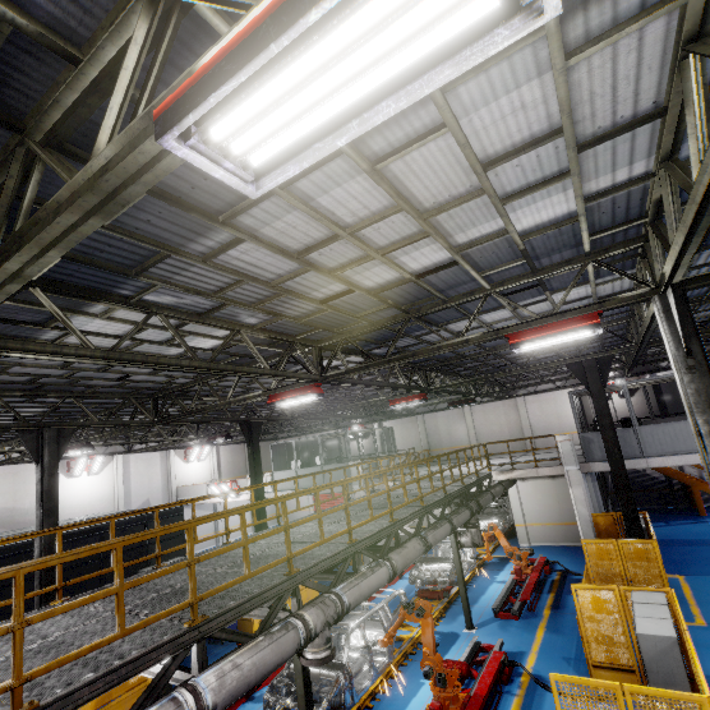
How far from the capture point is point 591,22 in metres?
3.32

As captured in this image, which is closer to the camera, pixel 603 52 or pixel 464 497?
pixel 603 52

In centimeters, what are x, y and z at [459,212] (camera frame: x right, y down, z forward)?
(145, -199, 581)

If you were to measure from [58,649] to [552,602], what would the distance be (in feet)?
48.5

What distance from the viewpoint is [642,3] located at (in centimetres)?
323

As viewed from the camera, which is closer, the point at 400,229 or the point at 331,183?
the point at 331,183

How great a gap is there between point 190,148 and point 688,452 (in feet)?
63.7

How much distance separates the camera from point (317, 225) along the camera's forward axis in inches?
219

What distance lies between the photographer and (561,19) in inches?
128

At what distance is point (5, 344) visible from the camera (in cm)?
520

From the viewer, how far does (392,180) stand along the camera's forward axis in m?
4.87

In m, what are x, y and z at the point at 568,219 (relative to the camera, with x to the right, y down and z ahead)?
(3.32, -2.11, 6.48)

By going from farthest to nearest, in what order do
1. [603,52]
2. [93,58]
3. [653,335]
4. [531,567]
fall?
1. [653,335]
2. [531,567]
3. [603,52]
4. [93,58]

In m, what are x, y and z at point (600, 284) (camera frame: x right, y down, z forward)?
(5.86, -1.68, 9.92)

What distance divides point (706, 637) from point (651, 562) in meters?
1.96

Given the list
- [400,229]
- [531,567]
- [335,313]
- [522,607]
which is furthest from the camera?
[531,567]

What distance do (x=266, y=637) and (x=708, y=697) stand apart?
20.0ft

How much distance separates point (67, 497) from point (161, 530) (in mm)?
25477

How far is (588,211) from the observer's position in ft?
20.8

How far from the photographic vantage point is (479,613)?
1404 centimetres

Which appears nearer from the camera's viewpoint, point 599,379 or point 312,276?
point 312,276

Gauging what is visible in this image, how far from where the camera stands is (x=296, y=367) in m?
14.2

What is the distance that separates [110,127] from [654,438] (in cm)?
1932
